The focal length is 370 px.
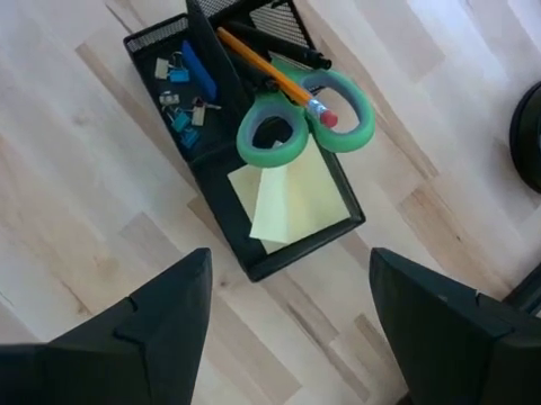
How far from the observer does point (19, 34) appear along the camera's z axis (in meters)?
0.286

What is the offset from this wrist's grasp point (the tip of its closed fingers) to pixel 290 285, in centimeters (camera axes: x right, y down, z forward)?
(0.9, 5.7, 22.5)

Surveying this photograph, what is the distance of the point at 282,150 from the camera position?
186mm

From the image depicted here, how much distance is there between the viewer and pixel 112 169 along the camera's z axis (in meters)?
0.303

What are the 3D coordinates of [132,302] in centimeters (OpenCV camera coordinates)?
(-2.6, 1.9, 7.0)

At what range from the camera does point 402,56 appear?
13.54 inches

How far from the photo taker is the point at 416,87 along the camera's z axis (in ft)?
1.141

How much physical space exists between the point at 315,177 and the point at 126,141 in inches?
6.28

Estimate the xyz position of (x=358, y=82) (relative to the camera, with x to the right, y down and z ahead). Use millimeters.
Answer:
(81, -110, 337)

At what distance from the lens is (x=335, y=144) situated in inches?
7.19

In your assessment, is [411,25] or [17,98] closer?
[17,98]

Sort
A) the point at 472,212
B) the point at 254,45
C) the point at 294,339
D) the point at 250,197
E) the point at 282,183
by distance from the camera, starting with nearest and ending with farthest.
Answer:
the point at 254,45
the point at 282,183
the point at 250,197
the point at 294,339
the point at 472,212

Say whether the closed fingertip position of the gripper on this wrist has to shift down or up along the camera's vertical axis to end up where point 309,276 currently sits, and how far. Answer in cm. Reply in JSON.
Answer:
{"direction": "down", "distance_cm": 5.0}

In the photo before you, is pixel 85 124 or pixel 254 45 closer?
pixel 254 45

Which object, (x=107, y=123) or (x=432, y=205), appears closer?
(x=107, y=123)

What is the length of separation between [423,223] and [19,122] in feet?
1.197

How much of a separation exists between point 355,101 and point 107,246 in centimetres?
23.0

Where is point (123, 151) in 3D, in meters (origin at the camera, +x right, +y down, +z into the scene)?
(-0.123, -0.043, 0.304)

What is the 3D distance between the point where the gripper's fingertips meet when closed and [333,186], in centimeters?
20.7

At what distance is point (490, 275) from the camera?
37.2 centimetres

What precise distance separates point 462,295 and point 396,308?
19mm

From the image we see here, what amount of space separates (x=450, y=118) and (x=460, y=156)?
0.127 ft

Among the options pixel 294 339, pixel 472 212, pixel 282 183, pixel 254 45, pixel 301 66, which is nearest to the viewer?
pixel 301 66

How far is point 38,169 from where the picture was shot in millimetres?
293

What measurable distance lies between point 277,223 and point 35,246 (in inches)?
7.83

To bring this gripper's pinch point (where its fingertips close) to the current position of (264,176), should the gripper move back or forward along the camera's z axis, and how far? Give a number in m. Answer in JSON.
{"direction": "forward", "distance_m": 0.166}

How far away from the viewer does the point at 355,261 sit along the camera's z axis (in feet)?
1.131
